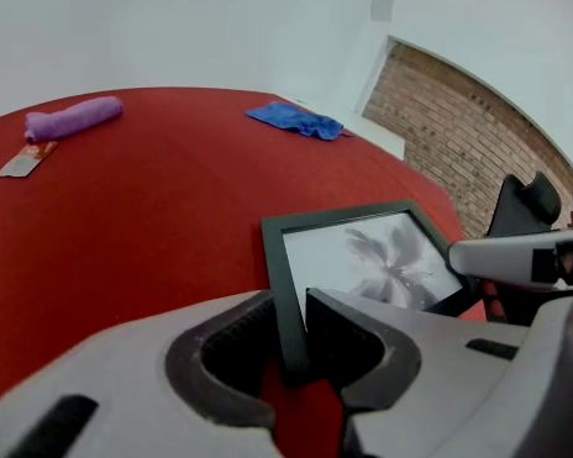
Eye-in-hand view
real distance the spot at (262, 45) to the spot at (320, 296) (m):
0.811
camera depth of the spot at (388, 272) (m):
0.135
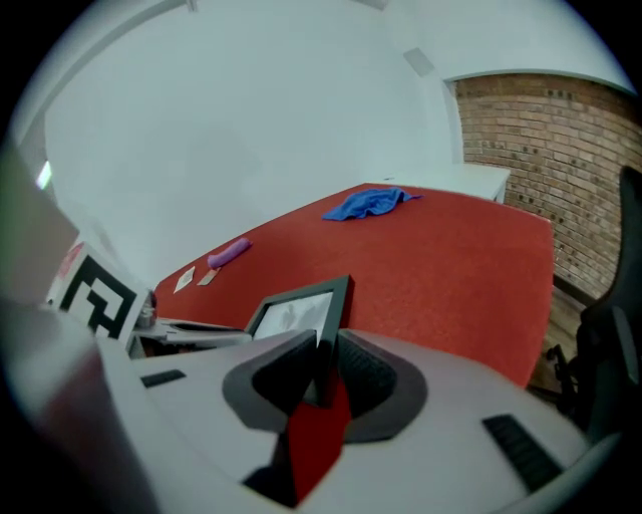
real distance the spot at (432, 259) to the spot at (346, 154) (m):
0.725
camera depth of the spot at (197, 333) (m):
0.111
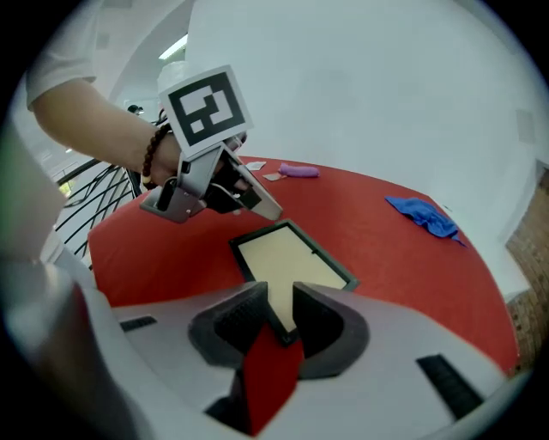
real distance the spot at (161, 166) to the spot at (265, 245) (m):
0.170
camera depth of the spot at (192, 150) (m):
0.089
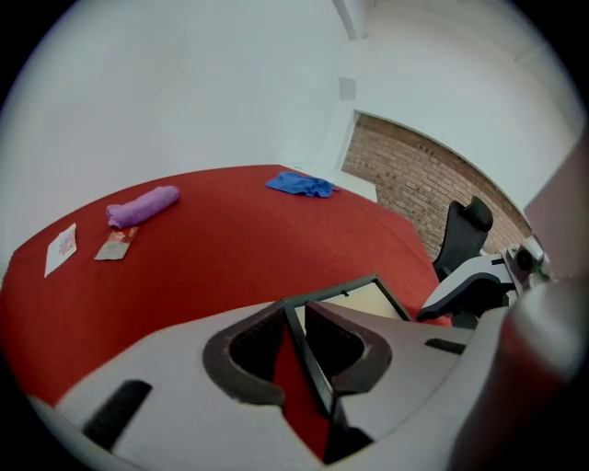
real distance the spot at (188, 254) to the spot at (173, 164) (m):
0.413
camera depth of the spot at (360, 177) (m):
1.465
